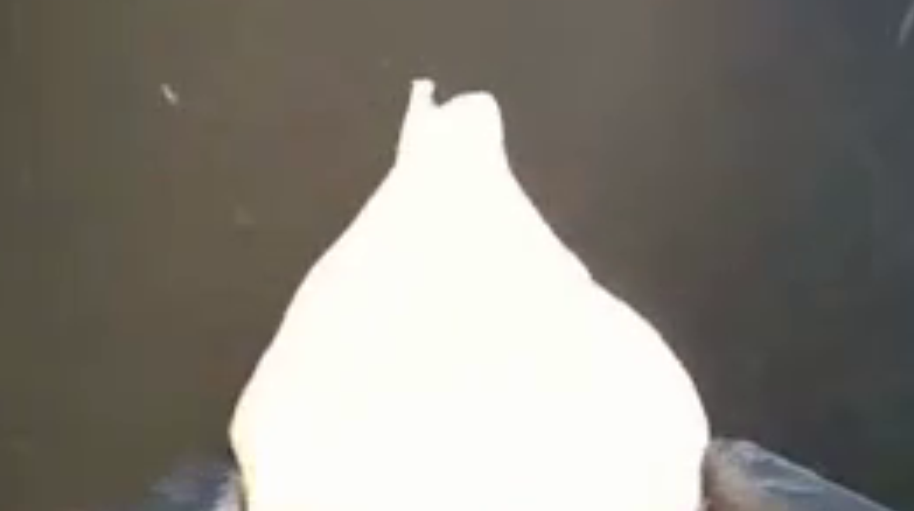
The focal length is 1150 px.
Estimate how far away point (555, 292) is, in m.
0.11
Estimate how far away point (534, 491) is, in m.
0.10
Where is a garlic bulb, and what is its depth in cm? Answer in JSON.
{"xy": [474, 428], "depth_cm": 10.0}
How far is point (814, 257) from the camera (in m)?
0.14
